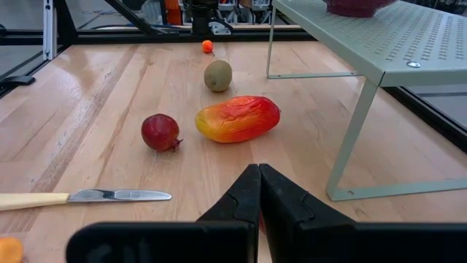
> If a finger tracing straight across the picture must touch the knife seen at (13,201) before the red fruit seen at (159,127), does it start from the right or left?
left
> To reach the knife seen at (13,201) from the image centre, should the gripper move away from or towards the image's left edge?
towards
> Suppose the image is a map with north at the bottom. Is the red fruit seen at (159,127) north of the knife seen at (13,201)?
no
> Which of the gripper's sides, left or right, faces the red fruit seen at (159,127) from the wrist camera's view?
left
